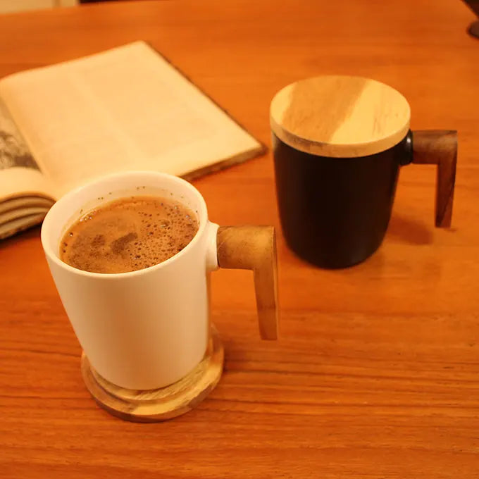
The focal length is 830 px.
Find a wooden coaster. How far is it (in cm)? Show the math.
Position in the image: (160, 396)
Edges: (98, 402), (220, 375)
Size in the image = √((220 - 98)² + (402 - 375)²) = 125 px
Physical size ≈ 7.4 cm
Depth = focal length · physical size / size in the image = 830 · 7.4 / 125 = 49.1 cm
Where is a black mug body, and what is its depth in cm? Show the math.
Position in the image: (336, 202)
Edges: (281, 225), (411, 160)
Size in the image = √((411 - 281)² + (225 - 160)²) = 145 px
Physical size ≈ 9.5 cm
Depth = focal length · physical size / size in the image = 830 · 9.5 / 145 = 54.4 cm
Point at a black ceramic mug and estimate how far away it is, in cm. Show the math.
Position in the image: (349, 165)
Edges: (325, 266), (367, 79)
Size in the image = √((367 - 325)² + (266 - 79)²) = 192 px
Physical size ≈ 12.5 cm
Depth = focal length · physical size / size in the image = 830 · 12.5 / 192 = 54.0 cm
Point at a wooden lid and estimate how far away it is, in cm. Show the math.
Position in the image: (340, 116)
Edges: (270, 113), (409, 117)
Size in the image = √((409 - 270)² + (117 - 113)²) = 139 px
Physical size ≈ 8.9 cm
Depth = focal length · physical size / size in the image = 830 · 8.9 / 139 = 53.1 cm
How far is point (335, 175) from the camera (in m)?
0.523
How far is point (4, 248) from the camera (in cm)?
61.3
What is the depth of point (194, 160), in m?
0.684
